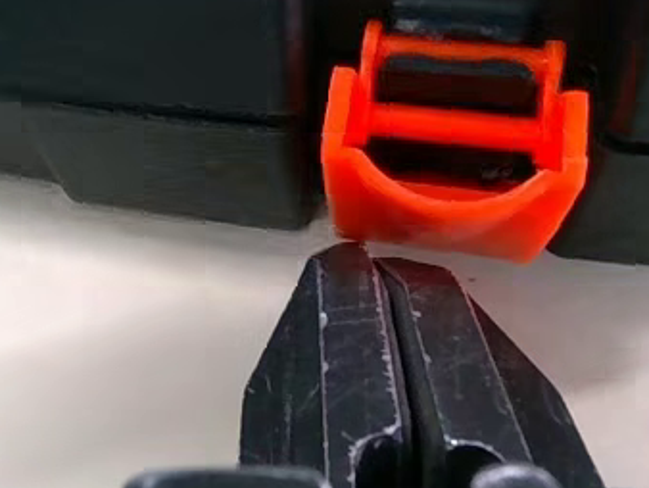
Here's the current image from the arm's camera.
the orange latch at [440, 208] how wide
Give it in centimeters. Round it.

3 cm

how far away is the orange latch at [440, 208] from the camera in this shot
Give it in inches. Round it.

3 in

